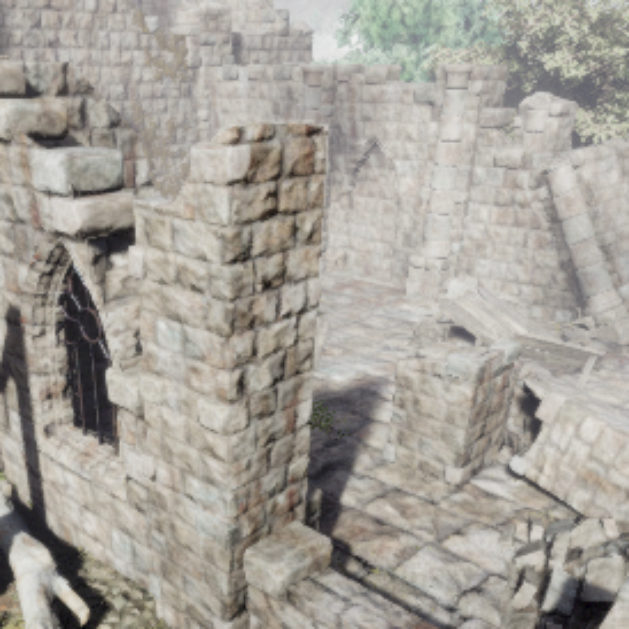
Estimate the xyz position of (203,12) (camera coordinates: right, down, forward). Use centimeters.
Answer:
(-379, -958, 2533)

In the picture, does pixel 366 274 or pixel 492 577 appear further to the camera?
pixel 366 274

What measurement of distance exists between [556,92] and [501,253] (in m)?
10.6

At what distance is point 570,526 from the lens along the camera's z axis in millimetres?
10235

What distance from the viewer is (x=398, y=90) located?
21.9 metres

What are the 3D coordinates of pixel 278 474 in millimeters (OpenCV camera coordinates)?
(-404, 1752, 7824)

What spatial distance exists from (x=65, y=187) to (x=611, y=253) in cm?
1436

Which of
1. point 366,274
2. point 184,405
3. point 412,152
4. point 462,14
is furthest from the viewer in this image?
point 462,14

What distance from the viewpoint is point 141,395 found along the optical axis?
7.74m

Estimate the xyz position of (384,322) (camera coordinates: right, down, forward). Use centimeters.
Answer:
(172, 33, 1973)

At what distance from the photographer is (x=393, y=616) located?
23.8 ft

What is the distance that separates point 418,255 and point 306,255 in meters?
14.5

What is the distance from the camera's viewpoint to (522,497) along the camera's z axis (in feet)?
37.6

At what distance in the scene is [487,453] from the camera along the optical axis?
12096 mm

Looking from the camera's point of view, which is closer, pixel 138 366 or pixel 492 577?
pixel 138 366

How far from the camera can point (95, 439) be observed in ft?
32.6

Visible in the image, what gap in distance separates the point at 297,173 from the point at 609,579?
229 inches

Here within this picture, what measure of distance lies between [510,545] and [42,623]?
20.5 ft

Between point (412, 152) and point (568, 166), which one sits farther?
point (412, 152)

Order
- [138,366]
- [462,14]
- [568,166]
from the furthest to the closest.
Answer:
[462,14]
[568,166]
[138,366]

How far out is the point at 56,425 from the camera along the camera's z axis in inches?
399

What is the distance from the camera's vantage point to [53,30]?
847 inches

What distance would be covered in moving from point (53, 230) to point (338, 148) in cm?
1565
